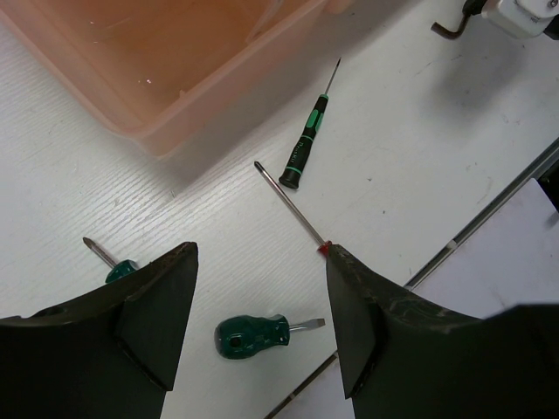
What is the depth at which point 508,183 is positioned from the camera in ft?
1.206

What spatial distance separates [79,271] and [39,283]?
3.2 cm

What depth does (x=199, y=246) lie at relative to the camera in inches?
11.90

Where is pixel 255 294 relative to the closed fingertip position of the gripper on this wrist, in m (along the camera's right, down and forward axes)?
(-0.010, 0.056, 0.156)

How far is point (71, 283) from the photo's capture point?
280mm

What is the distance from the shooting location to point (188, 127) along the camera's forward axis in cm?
26.8

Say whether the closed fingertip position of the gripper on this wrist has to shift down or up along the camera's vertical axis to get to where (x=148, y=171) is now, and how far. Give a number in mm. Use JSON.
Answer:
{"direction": "up", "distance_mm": 53}

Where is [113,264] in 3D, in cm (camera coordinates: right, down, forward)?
(-13.3, 4.4, 28.5)

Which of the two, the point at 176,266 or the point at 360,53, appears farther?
the point at 360,53

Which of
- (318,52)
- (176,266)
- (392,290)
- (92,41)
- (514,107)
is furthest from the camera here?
(514,107)

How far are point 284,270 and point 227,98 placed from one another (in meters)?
0.160

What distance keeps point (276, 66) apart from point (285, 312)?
235 mm

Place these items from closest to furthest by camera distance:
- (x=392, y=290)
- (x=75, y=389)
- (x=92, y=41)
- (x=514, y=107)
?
1. (x=75, y=389)
2. (x=392, y=290)
3. (x=92, y=41)
4. (x=514, y=107)

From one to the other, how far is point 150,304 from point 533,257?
0.408 metres

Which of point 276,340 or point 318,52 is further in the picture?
point 318,52

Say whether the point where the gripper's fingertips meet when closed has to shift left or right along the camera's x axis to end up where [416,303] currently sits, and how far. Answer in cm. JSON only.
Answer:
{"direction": "right", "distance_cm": 4.0}

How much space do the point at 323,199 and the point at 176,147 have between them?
144mm

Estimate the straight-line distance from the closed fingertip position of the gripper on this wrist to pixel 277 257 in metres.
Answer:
0.166

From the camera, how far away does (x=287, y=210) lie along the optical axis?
32.0 centimetres

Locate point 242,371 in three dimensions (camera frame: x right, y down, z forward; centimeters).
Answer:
(-2.6, 13.8, 29.6)

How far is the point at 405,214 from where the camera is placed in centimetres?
34.1

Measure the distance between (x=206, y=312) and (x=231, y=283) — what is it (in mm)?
33

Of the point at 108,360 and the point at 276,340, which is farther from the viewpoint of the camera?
the point at 276,340

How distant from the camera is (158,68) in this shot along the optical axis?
31.5 centimetres

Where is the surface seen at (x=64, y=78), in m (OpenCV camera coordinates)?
(-0.118, -0.076, 0.192)

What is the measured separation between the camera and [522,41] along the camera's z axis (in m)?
0.393

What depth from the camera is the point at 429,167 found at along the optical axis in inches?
13.87
